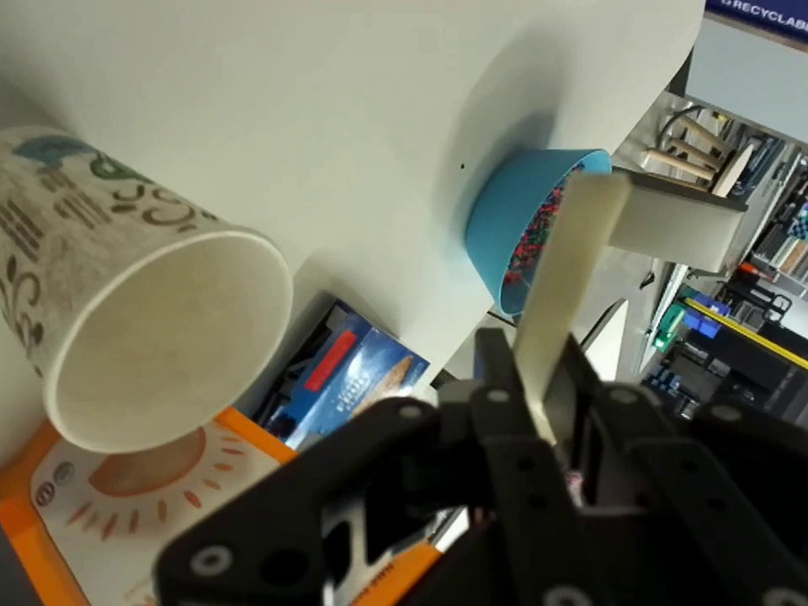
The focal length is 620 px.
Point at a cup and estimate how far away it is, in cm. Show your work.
Pixel: (140, 289)
Edges: (63, 131), (207, 421)
Size in pixels = √((207 - 63)² + (421 - 131)²) = 324 px
Real size ≈ 12.5 cm
Distance from the camera = focal length · real size / size in pixels = 620 · 12.5 / 324 = 23.9 cm
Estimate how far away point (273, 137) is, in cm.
33.2
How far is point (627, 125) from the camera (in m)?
0.761
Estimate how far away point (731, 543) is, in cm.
7.9
